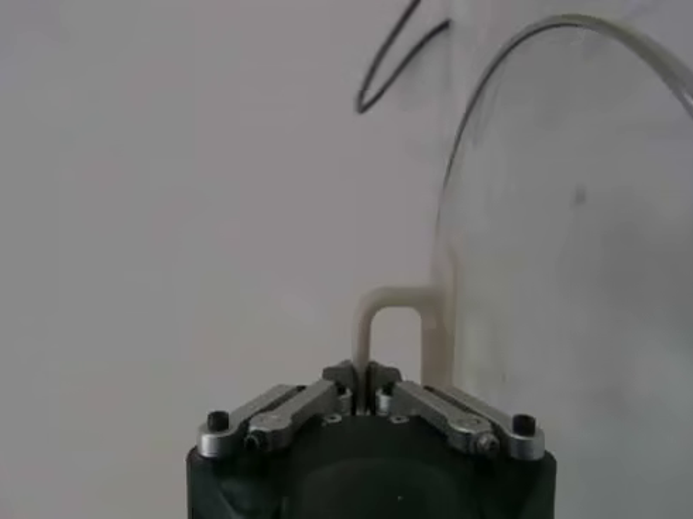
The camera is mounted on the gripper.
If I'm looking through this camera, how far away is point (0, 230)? 53.2 centimeters.
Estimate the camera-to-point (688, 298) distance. 18.8 centimeters.
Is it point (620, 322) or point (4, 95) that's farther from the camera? Point (4, 95).
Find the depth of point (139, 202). 53.3 centimeters.
